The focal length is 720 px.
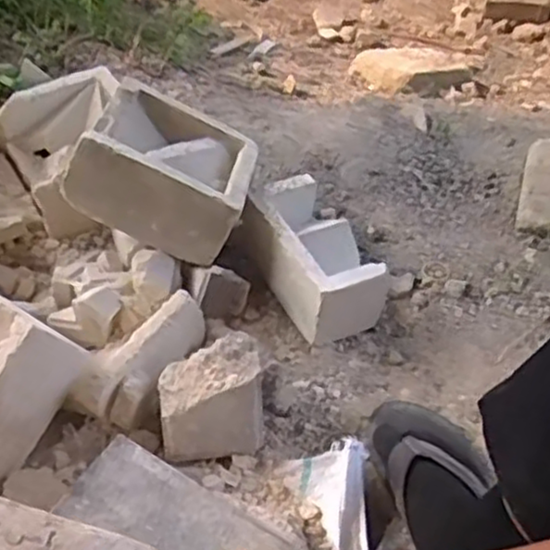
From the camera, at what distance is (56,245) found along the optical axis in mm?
1007

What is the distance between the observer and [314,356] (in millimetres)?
888

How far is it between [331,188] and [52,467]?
1.817 feet

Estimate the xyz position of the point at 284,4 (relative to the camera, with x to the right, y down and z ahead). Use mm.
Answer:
(27, -717, 1978)

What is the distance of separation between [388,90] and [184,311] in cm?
87.5

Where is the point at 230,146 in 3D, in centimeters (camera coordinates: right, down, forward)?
(-6.0, -17.1, 99.0)

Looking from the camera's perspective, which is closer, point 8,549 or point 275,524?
point 8,549

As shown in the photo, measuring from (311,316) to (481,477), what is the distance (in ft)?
0.880

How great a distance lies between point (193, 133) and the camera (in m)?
0.986

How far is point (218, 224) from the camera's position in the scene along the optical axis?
0.868 m

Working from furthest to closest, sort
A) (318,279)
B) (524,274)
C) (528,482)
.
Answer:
(524,274) → (318,279) → (528,482)

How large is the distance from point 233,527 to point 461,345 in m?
0.395

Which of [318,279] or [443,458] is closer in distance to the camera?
[443,458]

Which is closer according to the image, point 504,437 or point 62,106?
point 504,437

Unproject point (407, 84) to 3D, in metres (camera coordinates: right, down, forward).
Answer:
(0.267, -0.378, 1.471)

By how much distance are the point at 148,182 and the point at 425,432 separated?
0.421m

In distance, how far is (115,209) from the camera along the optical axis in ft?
2.856

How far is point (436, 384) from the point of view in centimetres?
85.7

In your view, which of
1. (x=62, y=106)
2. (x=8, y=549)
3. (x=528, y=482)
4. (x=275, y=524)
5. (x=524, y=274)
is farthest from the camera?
(x=62, y=106)

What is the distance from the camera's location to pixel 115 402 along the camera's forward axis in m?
0.754

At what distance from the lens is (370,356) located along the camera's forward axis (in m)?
0.887

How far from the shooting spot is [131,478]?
0.684 m

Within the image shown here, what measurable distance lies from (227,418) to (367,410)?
6.90 inches
